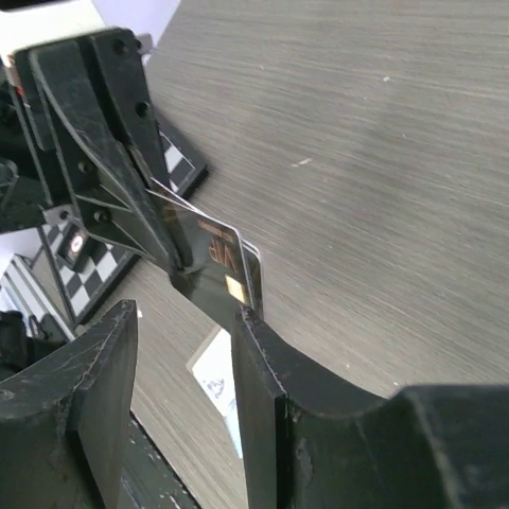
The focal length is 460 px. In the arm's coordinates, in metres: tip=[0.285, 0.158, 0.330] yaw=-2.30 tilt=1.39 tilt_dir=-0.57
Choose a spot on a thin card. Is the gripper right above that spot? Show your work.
Thin card: pixel (211, 283)
Spot straight below the gripper: (437, 409)
Gap right in the image ≈ -0.016 m
Gap up in the image ≈ 0.025 m
Image right, in the arm's axes = (cos(yaw), sin(yaw)) = (cos(-2.30), sin(-2.30)) = (-0.666, -0.746)
Image up, in the arm's axes = (-sin(yaw), cos(yaw)) = (0.746, -0.666)
Move = gap right × image right + gap up × image up = -0.016 × (-0.666, -0.746) + 0.025 × (0.746, -0.666) = (0.029, -0.005) m
Target = tip + move = (0.285, 0.158) + (0.029, -0.005) = (0.314, 0.153) m
Distance to move = √(0.029² + (-0.005)²) = 0.029 m
Lined up (within 0.02 m)? 0.029 ≥ 0.02, so no
